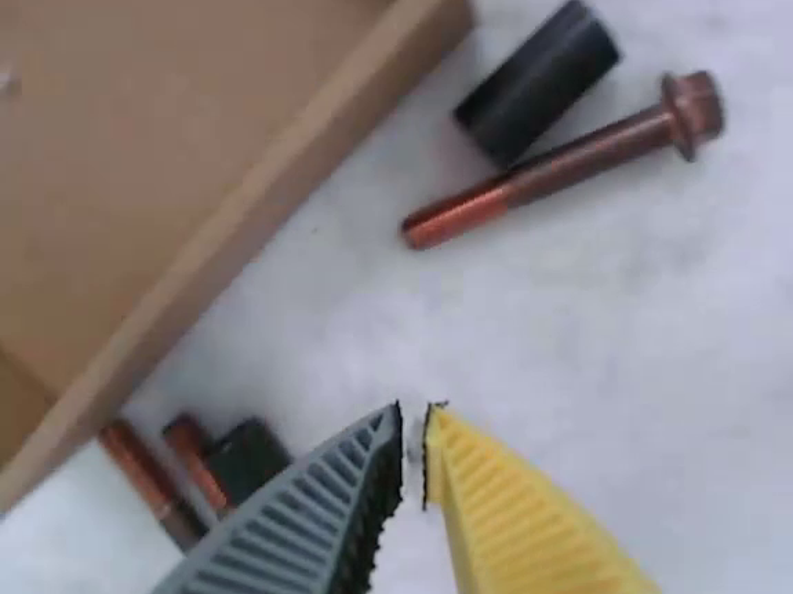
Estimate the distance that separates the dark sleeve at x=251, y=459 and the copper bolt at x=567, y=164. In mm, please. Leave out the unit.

123

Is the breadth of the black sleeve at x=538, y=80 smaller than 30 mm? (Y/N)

Y

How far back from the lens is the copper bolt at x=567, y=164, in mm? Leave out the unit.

158

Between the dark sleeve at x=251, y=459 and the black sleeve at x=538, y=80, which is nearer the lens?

black sleeve

